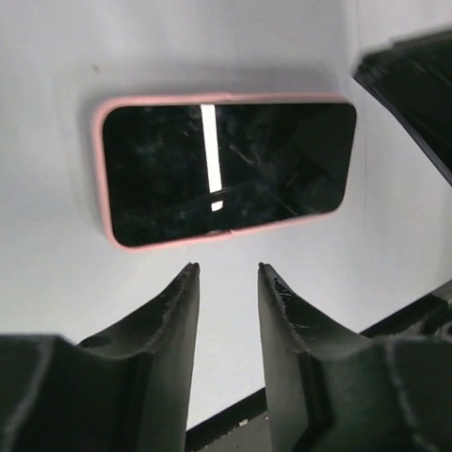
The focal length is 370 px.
Check this for me: is the pink-rimmed phone narrower than 100 mm? Yes or no?
Answer: Yes.
Relative to the pink-rimmed phone near column 197, row 167, how far left/right, up/down and forward/back is the pink phone case near column 220, row 98, using the camera's directions? No need to be exact.
Answer: 12 mm to the right, 36 mm up and 1 mm forward.
